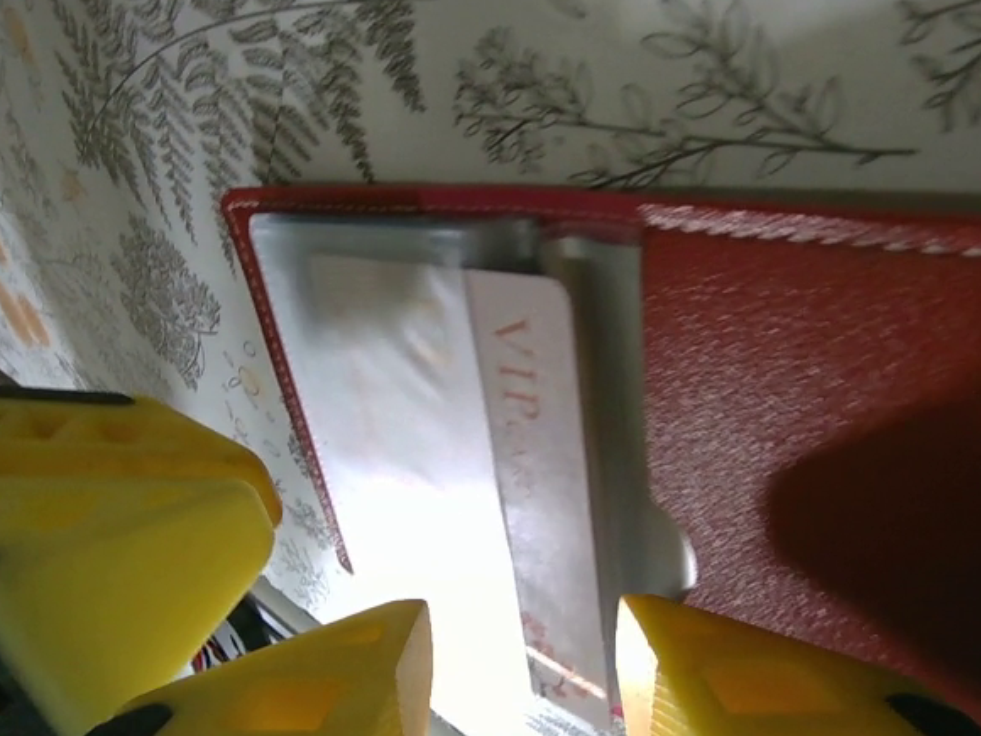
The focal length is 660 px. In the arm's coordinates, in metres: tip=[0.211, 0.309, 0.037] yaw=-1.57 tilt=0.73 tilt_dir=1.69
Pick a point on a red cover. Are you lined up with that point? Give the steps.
Red cover: at (848, 378)
Going straight down, the gripper lands at: (602, 554)
Error right in the image: about 0.027 m
Error up in the image: about 0.041 m
Image right, in the arm's axes = (cos(yaw), sin(yaw)) = (cos(-1.57), sin(-1.57)) = (0.001, -1.000)
Image up, in the arm's axes = (-sin(yaw), cos(yaw)) = (1.000, 0.001)
Move = error right * image right + error up * image up = 0.027 * (0.001, -1.000) + 0.041 * (1.000, 0.001) = (0.041, -0.027) m
Target = tip + move = (0.211, 0.309) + (0.041, -0.027) = (0.252, 0.282) m
Distance to move = sqrt(0.041^2 + (-0.027)^2) = 0.049 m
Lined up (within 0.02 m)? 0.049 >= 0.02, so no
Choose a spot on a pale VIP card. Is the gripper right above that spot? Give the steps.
Pale VIP card: at (521, 313)
Going straight down, the gripper lands at: (602, 554)
Error right in the image: about -0.014 m
Error up in the image: about 0.039 m
Image right, in the arm's axes = (cos(yaw), sin(yaw)) = (cos(-1.57), sin(-1.57)) = (0.001, -1.000)
Image up, in the arm's axes = (-sin(yaw), cos(yaw)) = (1.000, 0.001)
Move = error right * image right + error up * image up = -0.014 * (0.001, -1.000) + 0.039 * (1.000, 0.001) = (0.039, 0.014) m
Target = tip + move = (0.211, 0.309) + (0.039, 0.014) = (0.250, 0.323) m
Distance to move = sqrt(0.039^2 + 0.014^2) = 0.041 m
Lined up (within 0.02 m)? 0.041 >= 0.02, so no
